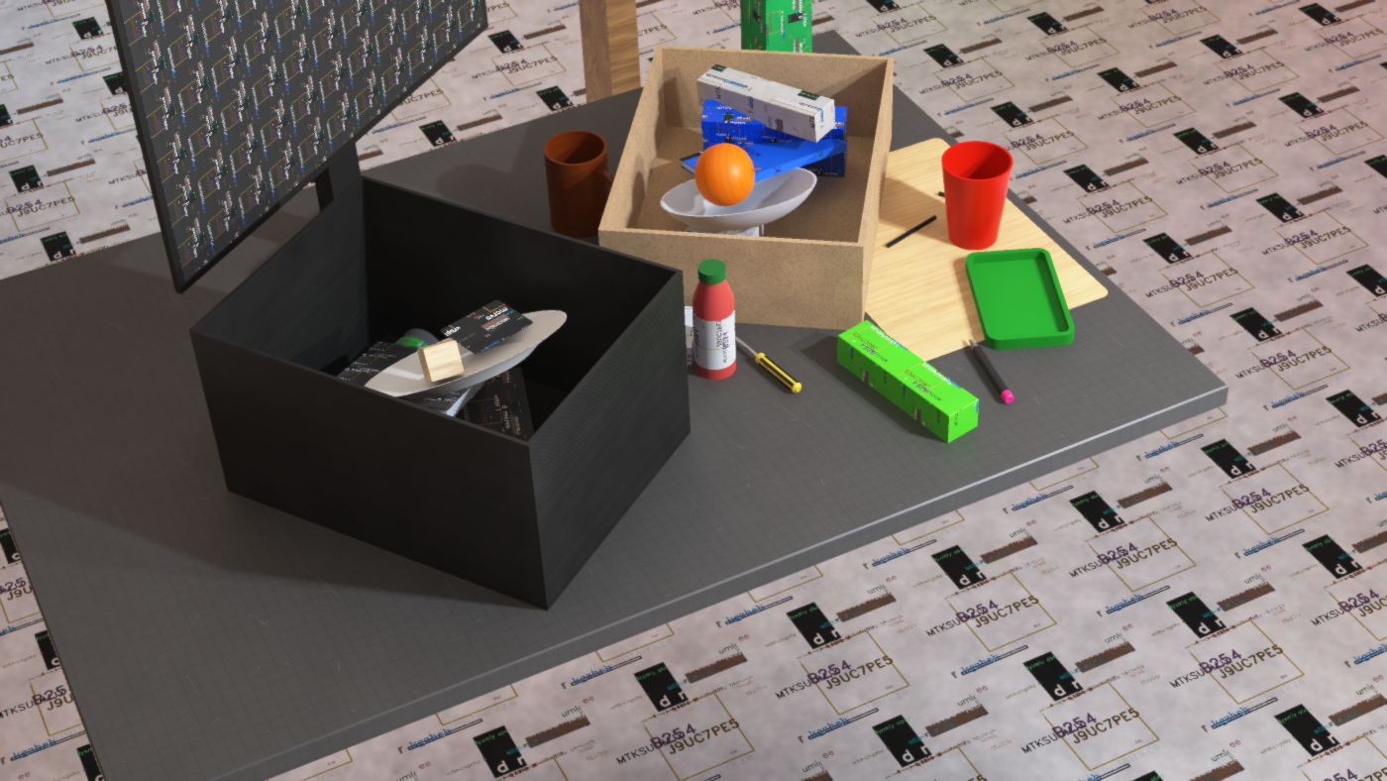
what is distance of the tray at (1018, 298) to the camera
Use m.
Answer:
From the lens, the tray at (1018, 298) is about 2.49 metres away.
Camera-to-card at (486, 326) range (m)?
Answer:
From the lens, the card at (486, 326) is about 2.24 metres away.
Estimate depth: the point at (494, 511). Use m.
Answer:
The point at (494, 511) has a depth from the camera of 2.08 metres.
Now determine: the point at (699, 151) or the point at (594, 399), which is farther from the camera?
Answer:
Between the point at (699, 151) and the point at (594, 399), the greater distance from the camera belongs to the point at (699, 151).
